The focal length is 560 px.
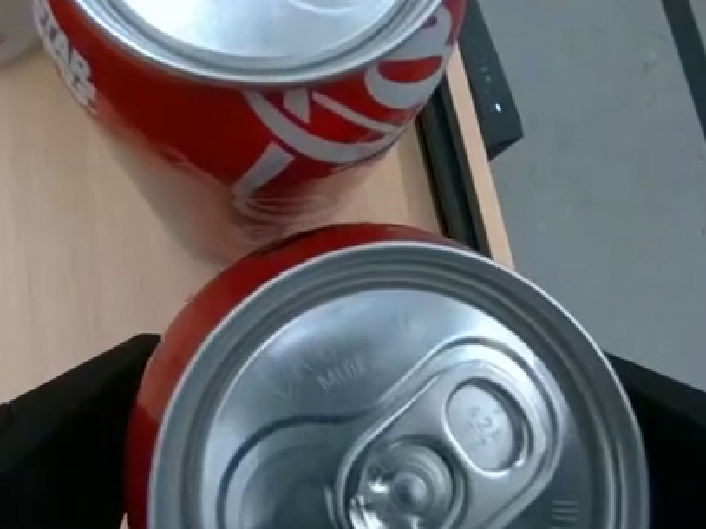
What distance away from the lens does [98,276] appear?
17.5 centimetres

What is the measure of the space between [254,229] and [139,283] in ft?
0.272

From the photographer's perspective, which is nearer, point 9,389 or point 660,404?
point 660,404

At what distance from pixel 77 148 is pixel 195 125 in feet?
0.435

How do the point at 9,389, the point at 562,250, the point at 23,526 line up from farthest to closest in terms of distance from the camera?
the point at 562,250 > the point at 9,389 > the point at 23,526

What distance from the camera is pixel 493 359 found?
0.224 feet

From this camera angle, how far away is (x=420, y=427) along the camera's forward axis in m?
0.064

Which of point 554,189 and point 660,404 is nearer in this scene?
point 660,404

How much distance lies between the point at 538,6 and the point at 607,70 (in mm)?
213

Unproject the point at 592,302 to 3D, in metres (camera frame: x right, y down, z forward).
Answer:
(0.502, 0.080, 1.245)

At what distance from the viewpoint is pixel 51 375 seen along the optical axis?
0.169 m

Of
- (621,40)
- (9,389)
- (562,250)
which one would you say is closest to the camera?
(9,389)

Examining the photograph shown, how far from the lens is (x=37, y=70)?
17.9 centimetres

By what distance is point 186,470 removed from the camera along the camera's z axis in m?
0.061

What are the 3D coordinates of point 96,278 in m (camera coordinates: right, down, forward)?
(-0.083, 0.004, 0.175)

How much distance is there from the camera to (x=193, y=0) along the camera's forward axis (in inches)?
2.49

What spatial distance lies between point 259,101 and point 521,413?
0.048m

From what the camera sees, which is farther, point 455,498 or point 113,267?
point 113,267

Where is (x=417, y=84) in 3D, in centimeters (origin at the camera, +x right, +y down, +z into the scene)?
(0.8, -2.4, 7.6)

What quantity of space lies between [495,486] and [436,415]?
0.41 inches

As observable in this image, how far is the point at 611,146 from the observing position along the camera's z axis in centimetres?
129.9

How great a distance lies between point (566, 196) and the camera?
1262mm
